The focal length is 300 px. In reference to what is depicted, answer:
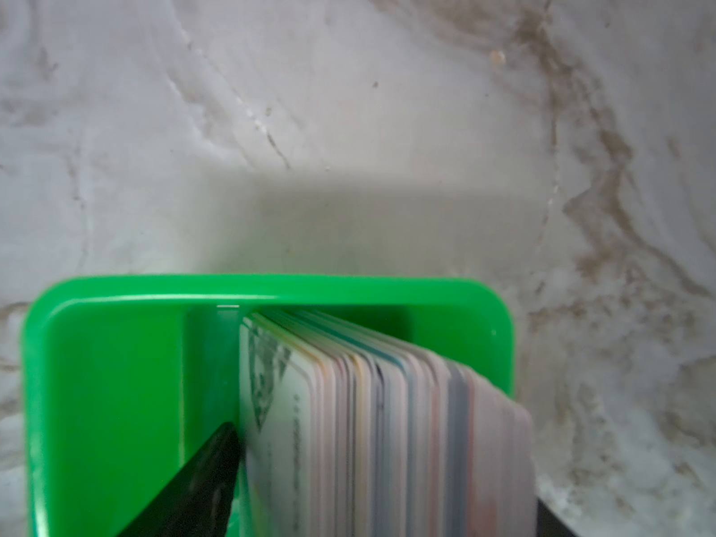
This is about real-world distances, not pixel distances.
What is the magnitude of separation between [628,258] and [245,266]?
13.2 cm

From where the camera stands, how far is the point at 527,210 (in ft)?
0.346

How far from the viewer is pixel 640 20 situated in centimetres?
10.6

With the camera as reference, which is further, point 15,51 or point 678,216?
point 678,216

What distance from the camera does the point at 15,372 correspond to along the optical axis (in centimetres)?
9.3

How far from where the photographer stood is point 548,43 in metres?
0.104

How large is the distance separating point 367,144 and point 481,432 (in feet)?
0.270

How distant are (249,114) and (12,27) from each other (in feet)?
0.251

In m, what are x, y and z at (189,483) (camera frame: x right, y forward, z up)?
(-0.039, 0.068, -0.046)

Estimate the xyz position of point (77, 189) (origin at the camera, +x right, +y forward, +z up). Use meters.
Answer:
(-0.090, 0.093, 0.023)

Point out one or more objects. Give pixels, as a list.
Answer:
- green tray [268,287]

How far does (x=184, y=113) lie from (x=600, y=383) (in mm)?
165

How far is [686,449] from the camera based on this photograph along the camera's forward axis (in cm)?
11.4

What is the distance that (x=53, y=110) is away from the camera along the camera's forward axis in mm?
91

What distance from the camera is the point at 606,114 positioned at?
0.107 m

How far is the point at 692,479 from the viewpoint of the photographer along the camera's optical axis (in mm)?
114
